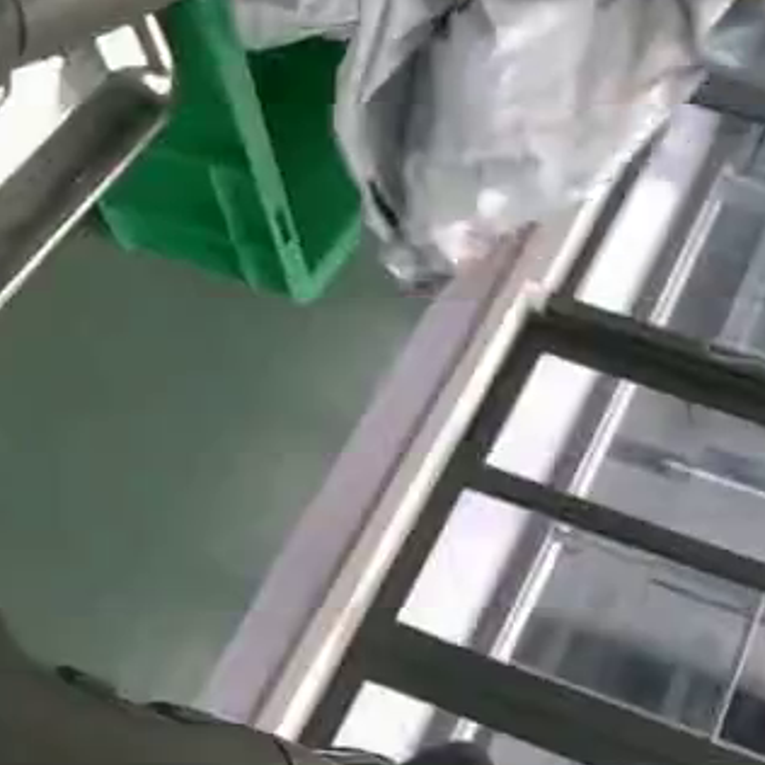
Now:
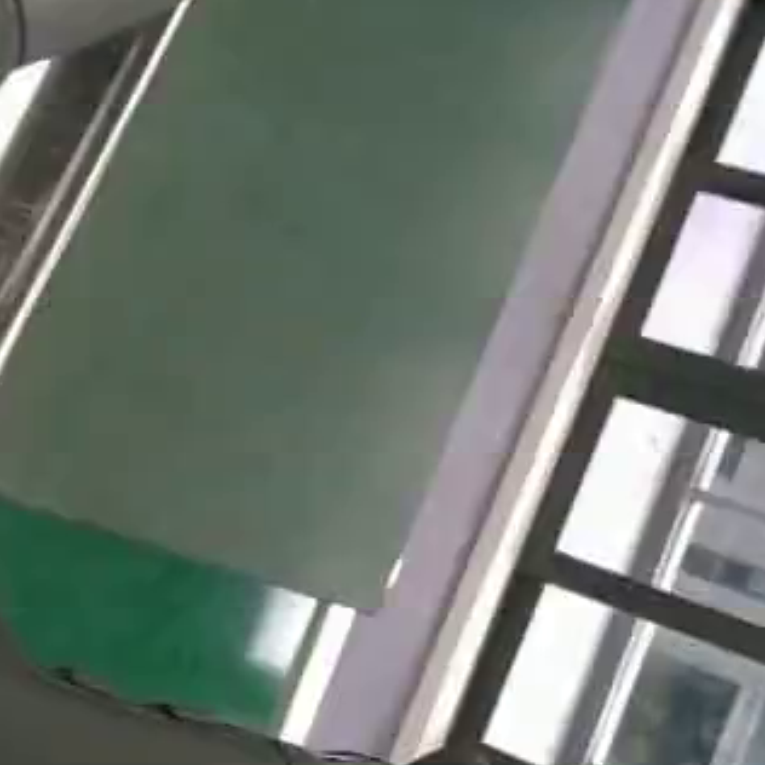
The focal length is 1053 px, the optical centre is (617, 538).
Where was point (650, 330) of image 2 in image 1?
[405, 615]
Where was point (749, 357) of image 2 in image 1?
[503, 646]
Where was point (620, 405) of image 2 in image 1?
[368, 688]
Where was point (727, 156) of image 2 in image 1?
[495, 458]
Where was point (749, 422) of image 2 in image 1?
[498, 716]
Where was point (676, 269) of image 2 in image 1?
[438, 558]
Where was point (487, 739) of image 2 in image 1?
out of view
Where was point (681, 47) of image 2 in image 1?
[460, 359]
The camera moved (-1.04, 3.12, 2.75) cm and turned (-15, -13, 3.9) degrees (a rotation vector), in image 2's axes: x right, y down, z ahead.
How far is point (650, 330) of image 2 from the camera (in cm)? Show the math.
Same point in image 1: (405, 615)
Lens distortion: small
With the camera's turn undone = (405, 615) rotated by (15, 13, -3.9) degrees = (643, 343)
Disparity in y = 343 - 330 = 13 px
Pixels from centre = 343 - 538 = -195 px
Depth = (focal length × move down - pixels from centre × move ahead) / disparity = (1053 × 3.12 - (-195) × 2.75) / 13 = (3285.36 - (-536.25)) / 13 = 3821.61 / 13 = 294.0 cm
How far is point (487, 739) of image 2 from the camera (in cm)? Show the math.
Same point in image 1: out of view, so can't triangulate
Depth by eye ≈ 278.6 cm
